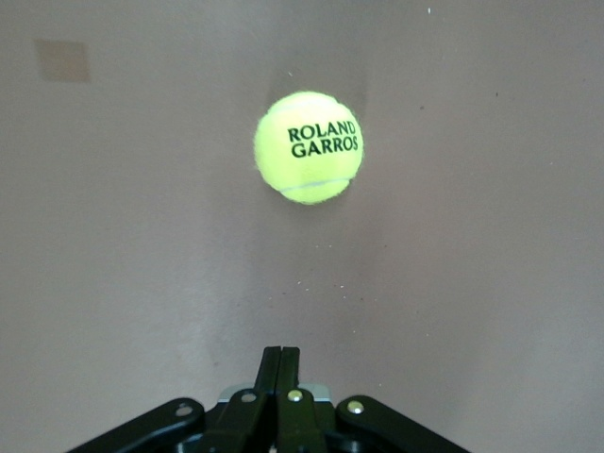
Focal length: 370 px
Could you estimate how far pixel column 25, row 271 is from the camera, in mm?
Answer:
about 274 millimetres
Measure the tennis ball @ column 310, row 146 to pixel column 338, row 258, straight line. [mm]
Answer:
about 119 millimetres
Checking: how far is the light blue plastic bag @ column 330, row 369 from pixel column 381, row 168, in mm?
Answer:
no light blue plastic bag visible
